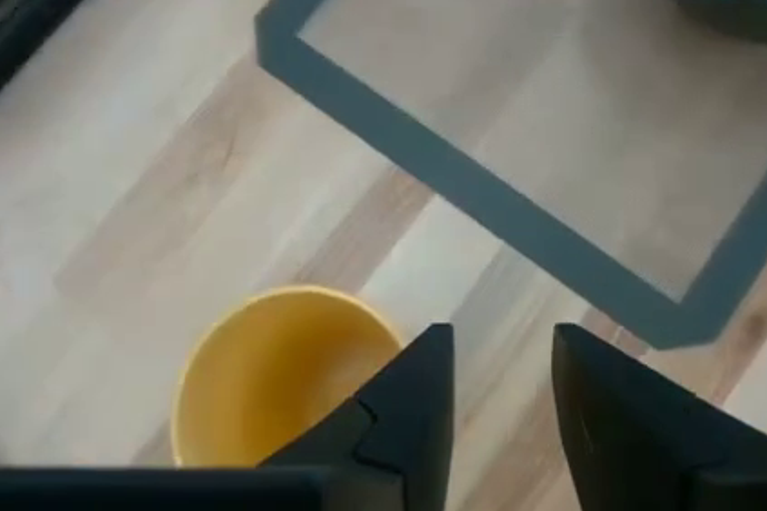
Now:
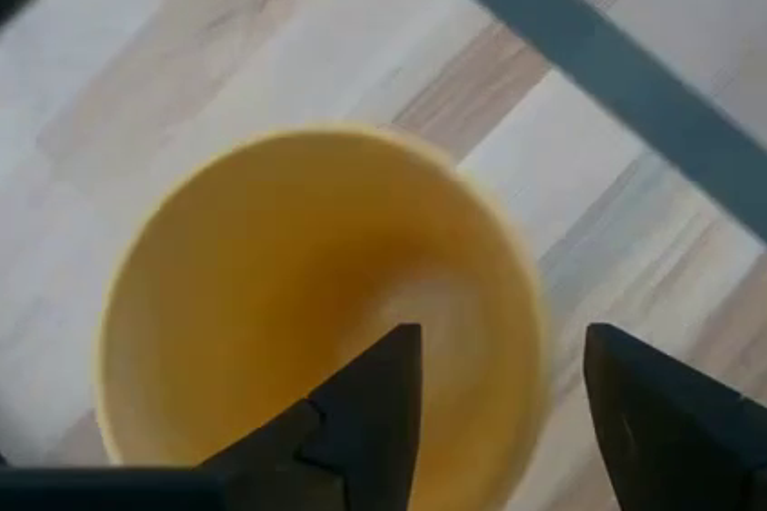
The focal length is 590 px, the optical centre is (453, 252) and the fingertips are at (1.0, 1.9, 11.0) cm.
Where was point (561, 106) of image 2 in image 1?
[442, 222]
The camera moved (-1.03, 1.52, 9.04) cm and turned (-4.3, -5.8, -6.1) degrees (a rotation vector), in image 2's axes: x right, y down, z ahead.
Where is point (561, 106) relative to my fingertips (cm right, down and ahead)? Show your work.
Same point in image 1: (442, 222)
Lens distortion: small
With the camera's turn undone = (442, 222) rotated by (4.3, 5.8, 6.1) degrees = (508, 179)
Parallax in y = 179 - 106 = 73 px
Pixels from centre = 179 - 252 = -73 px
Depth = (focal length * move down - pixels from centre * move ahead) / parallax = (590 * 1.52 - (-73) * 9.04) / 73 = (896.8 - (-659.92)) / 73 = 1556.72 / 73 = 21.3 cm
Right of the camera = (x - centre x) * depth / focal length = (561 - 453) * 21.3 / 590 = 3.9 cm
Down from the camera = (y - centre y) * depth / focal length = (106 - 252) * 21.3 / 590 = -5.3 cm
From the fingertips = (right, down, depth) - fingertips = (3.9, -5.3, 21.3) - (1.0, 1.9, 11.0) = (2.9, -7.2, 10.3) cm
Would closing now pinch that exact spot? no
